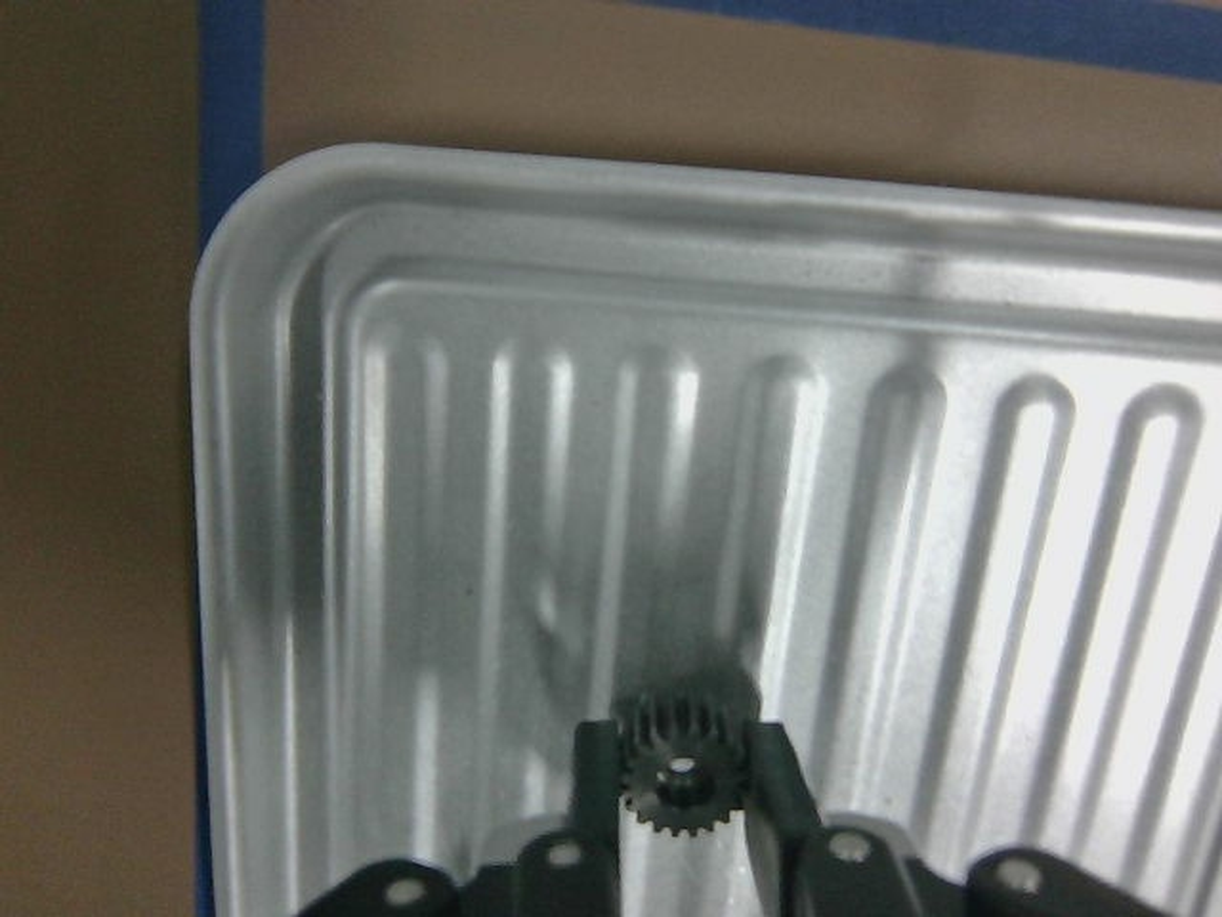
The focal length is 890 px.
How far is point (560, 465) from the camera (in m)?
0.15
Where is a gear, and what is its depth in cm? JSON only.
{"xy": [684, 774], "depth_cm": 14.2}
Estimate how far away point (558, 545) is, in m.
0.15
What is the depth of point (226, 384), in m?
0.14
